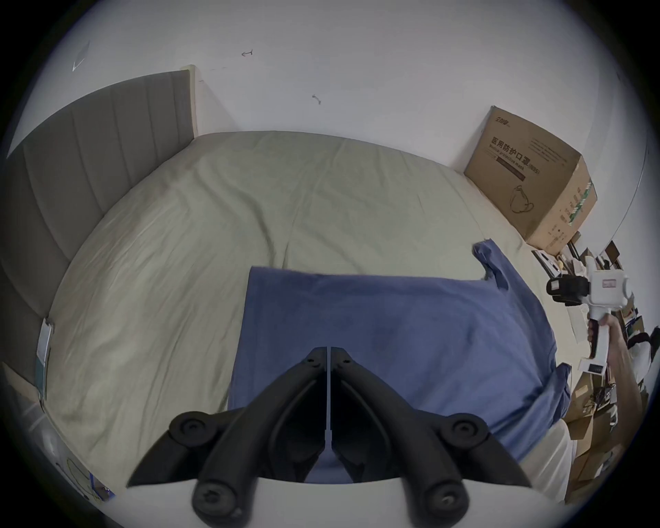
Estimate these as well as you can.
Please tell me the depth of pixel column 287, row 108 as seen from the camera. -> About 67.8 cm
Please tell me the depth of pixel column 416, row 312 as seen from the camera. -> About 25.3 cm
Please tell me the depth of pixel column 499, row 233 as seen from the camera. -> About 50.2 cm
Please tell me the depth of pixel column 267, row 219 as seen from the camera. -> About 32.3 cm
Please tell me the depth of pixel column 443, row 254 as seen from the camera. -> About 35.0 cm
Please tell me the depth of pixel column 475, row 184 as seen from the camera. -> About 83.9 cm
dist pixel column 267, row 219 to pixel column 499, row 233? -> About 71.8 cm
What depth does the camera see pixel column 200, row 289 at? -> About 22.0 cm
